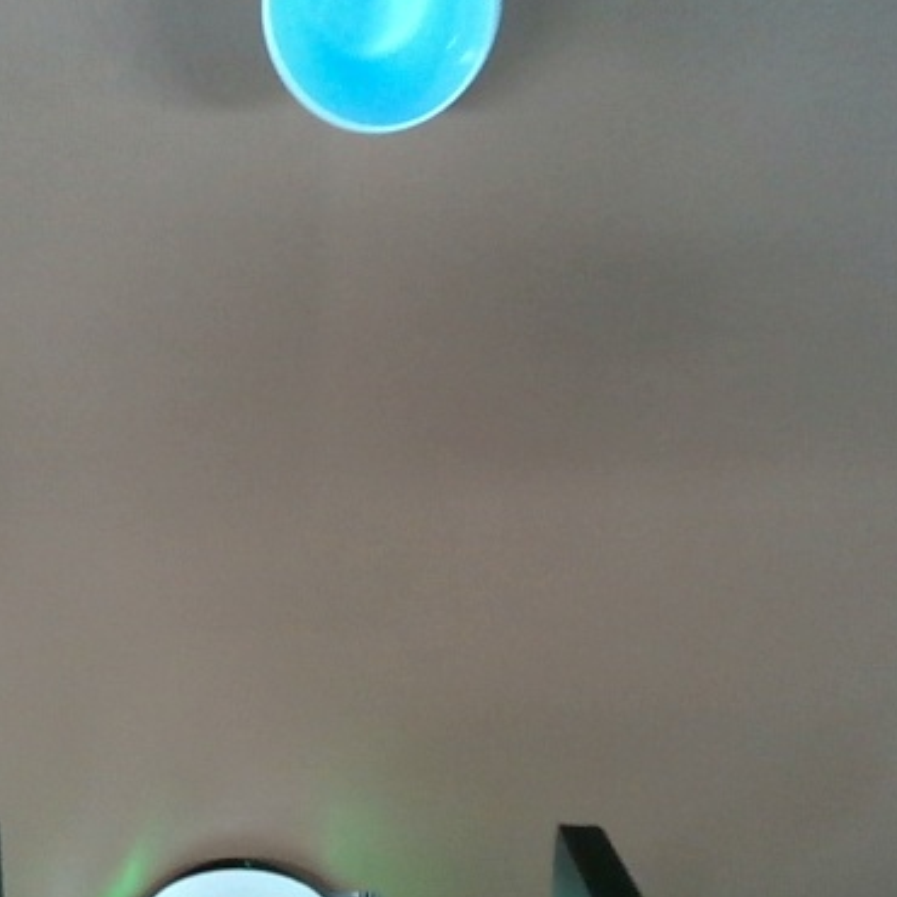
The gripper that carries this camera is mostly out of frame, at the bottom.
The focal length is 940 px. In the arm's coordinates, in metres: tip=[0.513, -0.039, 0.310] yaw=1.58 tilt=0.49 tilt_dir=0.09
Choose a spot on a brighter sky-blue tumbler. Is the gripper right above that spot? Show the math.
Brighter sky-blue tumbler: pixel (379, 20)
Going straight down, the gripper lands at: (278, 277)
Error right in the image ~ 0.044 m
Error up in the image ~ 0.108 m
Image right, in the arm's axes = (cos(yaw), sin(yaw)) = (cos(1.58), sin(1.58)) = (-0.009, 1.000)
Image up, in the arm's axes = (-sin(yaw), cos(yaw)) = (-1.000, -0.009)
Move = error right * image right + error up * image up = 0.044 * (-0.009, 1.000) + 0.108 * (-1.000, -0.009) = (-0.108, 0.043) m
Target = tip + move = (0.513, -0.039) + (-0.108, 0.043) = (0.405, 0.004) m
Distance to move = sqrt((-0.108)**2 + 0.043**2) = 0.116 m
Lined up (within 0.02 m)? 0.116 >= 0.02, so no
